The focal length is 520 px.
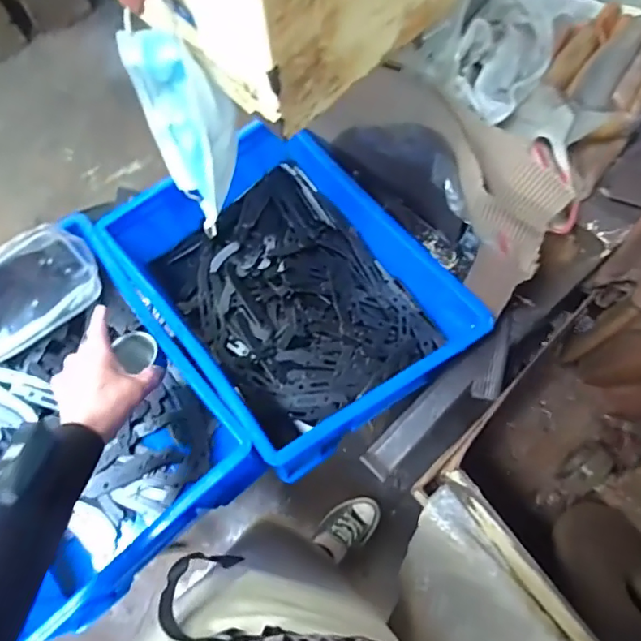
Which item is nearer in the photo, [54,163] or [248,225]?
[248,225]

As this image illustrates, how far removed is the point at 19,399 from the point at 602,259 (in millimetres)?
698

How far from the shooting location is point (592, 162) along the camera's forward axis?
47.7 centimetres

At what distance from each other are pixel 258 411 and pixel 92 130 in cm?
145.2

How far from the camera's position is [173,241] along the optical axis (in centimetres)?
74.5

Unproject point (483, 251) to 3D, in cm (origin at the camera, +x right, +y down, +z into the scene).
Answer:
(17.1, -7.3, 54.3)

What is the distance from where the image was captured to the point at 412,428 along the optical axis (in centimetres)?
62.2

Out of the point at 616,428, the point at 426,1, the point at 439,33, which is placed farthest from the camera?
the point at 616,428

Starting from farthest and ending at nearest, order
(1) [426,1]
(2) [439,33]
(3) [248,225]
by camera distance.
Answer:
(3) [248,225]
(2) [439,33]
(1) [426,1]

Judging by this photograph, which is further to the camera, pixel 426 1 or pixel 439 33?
pixel 439 33

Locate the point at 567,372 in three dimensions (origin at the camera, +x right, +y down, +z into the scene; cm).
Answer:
(31.2, 6.5, 65.7)

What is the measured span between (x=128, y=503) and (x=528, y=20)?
68.9cm

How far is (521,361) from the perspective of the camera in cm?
66.7

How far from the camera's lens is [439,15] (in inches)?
15.81

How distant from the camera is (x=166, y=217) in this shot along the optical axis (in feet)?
2.33

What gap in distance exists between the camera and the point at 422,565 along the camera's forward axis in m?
0.63

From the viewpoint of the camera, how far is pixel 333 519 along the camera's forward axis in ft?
3.97

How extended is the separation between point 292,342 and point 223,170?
314 mm

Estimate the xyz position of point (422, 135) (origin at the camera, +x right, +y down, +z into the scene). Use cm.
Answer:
(10.7, -19.4, 54.7)

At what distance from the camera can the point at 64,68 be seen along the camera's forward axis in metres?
1.69

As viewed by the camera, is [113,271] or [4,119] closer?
[113,271]

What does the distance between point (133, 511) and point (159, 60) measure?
0.52 metres

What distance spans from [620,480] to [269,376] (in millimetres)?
421
